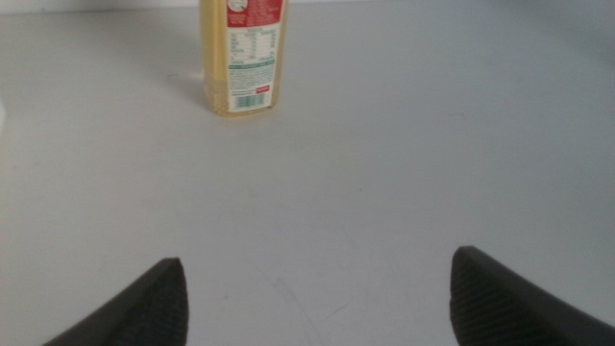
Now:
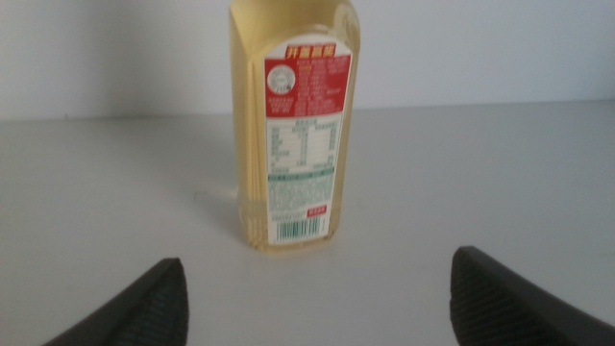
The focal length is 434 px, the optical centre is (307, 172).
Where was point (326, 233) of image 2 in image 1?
[269, 104]
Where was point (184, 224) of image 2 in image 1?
[167, 100]
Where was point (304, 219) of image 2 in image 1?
[254, 95]
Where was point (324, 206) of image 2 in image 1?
[268, 85]
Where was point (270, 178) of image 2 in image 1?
[230, 67]
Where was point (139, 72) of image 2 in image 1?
out of view
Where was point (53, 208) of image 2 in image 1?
[63, 89]
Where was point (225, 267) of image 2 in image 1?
[202, 129]
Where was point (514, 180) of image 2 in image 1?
[404, 62]
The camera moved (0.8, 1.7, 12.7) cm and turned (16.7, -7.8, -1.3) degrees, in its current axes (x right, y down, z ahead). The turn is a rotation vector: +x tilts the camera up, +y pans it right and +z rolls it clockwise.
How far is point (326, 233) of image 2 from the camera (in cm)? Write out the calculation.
Match in image 1: (269, 104)
Lens distortion: small
Without the rotation = (269, 104) rotated by (-16.7, 7.8, 1.3) degrees = (329, 231)
Disparity in x = 329 − 326 = 3 px, too small to triangulate
Depth ≈ 27.2 cm
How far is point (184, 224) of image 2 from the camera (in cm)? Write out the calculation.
Match in image 1: (167, 100)
Lens distortion: small
Without the rotation = (167, 100) rotated by (-16.7, 7.8, 1.3) degrees = (231, 226)
Disparity in x = 231 − 184 = 47 px
Pixels from centre = 231 − 307 = -76 px
Depth = (focal length × move right − pixels from centre × move ahead) / disparity = (434 × 0.8 − (-76) × 12.7) / 47 = (347.2 − (-965.2)) / 47 = 1312.4 / 47 = 27.9 cm
